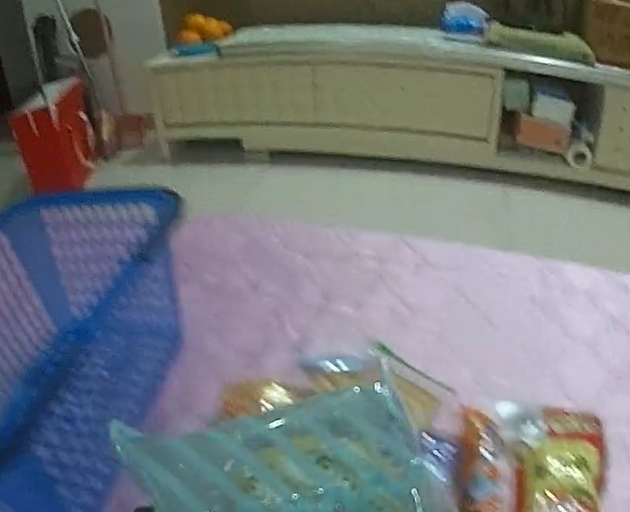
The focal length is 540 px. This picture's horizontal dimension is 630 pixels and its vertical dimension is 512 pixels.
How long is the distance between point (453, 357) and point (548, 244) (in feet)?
3.441

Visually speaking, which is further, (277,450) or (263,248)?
(263,248)

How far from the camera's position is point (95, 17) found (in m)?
1.899

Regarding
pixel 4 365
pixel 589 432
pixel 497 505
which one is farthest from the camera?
pixel 4 365

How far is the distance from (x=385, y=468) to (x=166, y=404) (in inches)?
11.83

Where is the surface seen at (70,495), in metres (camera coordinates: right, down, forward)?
(-0.141, 0.130, 0.260)

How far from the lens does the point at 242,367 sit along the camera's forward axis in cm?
40.4

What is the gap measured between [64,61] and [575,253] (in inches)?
77.69

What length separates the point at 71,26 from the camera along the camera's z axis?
1.886m

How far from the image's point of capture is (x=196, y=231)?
57.9 centimetres

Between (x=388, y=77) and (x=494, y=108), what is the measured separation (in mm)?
323

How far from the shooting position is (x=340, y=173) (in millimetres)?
1657

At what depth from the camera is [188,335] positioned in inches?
17.29

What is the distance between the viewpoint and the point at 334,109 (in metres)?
1.629

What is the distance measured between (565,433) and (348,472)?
271mm

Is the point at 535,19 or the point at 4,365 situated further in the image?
the point at 535,19

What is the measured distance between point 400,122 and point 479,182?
0.979 ft

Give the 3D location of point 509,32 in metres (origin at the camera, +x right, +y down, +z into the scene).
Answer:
(0.551, -0.676, 1.399)

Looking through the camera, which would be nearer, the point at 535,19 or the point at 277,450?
the point at 277,450

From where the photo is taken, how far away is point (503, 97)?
1.501 metres

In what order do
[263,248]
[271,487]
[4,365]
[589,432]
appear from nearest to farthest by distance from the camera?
1. [271,487]
2. [589,432]
3. [4,365]
4. [263,248]

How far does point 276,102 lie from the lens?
1.660 metres

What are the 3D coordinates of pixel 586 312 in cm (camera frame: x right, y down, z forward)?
(24.4, 4.1, 43.7)
